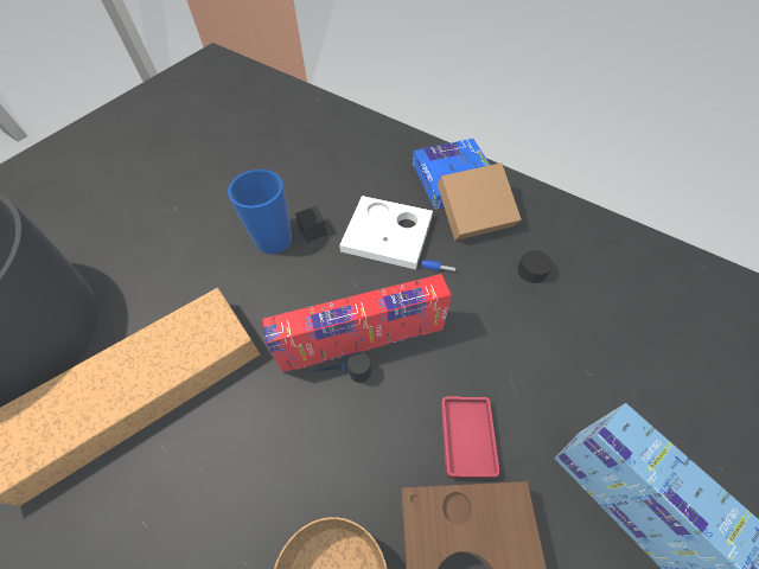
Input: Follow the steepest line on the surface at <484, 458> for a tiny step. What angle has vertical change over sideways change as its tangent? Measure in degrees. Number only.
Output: 0
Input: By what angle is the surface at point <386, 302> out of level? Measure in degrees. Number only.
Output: 0
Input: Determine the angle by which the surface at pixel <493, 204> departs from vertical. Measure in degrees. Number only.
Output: 67
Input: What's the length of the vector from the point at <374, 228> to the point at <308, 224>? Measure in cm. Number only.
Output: 7.7
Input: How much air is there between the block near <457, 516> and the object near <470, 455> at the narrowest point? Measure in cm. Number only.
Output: 0.7
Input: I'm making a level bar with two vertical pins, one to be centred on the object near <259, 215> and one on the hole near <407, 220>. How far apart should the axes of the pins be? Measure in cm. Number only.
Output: 16.3
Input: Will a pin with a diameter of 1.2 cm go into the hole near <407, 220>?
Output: yes
